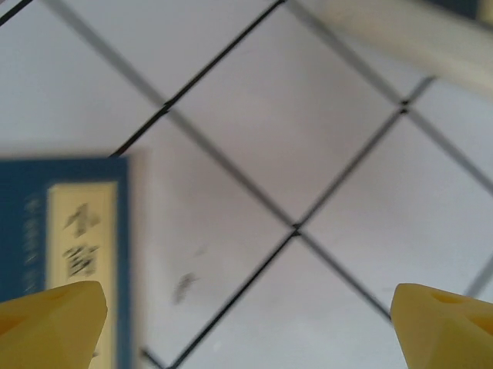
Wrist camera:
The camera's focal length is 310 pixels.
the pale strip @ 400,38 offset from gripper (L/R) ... right 0.089 m
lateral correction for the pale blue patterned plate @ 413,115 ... not in view
